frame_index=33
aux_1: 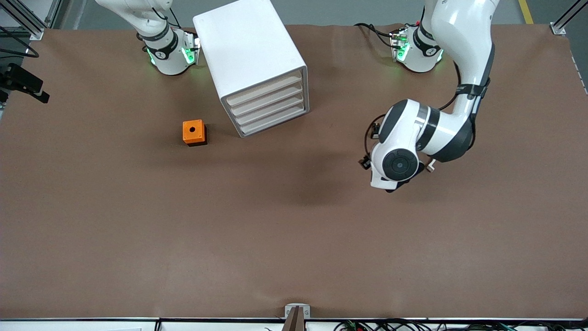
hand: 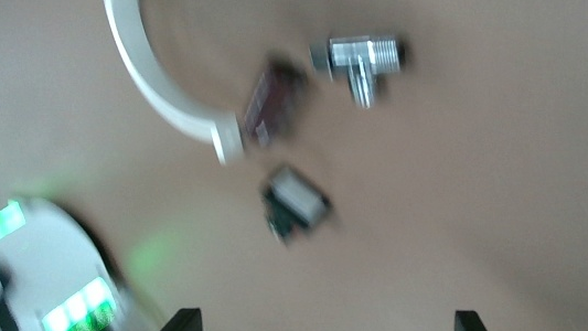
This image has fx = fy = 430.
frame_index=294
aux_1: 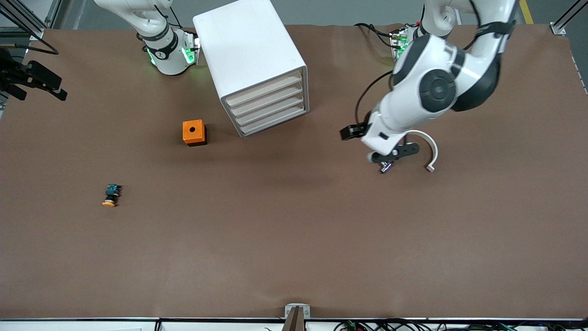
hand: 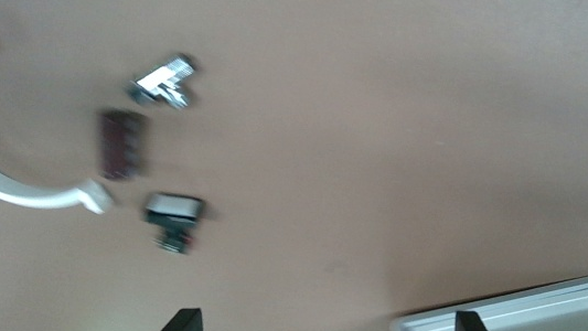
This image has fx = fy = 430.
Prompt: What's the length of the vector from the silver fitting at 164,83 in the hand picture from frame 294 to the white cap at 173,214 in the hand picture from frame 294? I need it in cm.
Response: 12.5 cm

